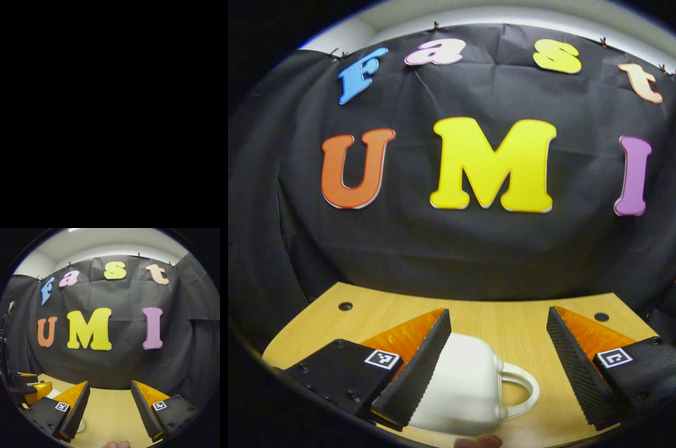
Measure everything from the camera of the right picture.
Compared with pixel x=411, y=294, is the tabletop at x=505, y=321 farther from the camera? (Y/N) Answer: N.
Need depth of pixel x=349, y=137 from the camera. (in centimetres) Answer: About 55.0cm from the camera.
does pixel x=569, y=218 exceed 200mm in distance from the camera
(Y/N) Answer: Y.
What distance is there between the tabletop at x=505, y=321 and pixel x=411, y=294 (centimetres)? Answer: roughly 33.0cm
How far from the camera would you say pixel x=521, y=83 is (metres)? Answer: Looks like 0.412m.
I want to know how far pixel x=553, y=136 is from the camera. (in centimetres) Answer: 43.5cm.
